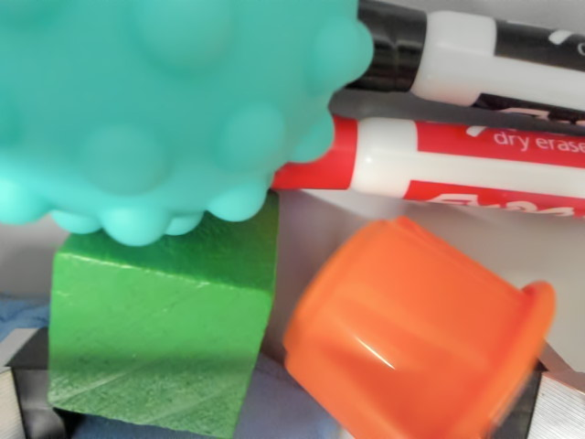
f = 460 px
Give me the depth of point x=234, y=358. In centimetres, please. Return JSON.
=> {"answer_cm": 7.8}
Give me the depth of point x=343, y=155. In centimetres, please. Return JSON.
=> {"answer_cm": 9.6}
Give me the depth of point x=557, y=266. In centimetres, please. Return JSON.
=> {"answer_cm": 12.1}
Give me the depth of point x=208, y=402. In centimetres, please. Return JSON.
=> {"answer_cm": 8.1}
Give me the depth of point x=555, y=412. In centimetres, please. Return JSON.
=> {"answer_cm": 11.2}
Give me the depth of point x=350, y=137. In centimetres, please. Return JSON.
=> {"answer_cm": 9.6}
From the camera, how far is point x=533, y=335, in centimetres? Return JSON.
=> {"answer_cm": 7.9}
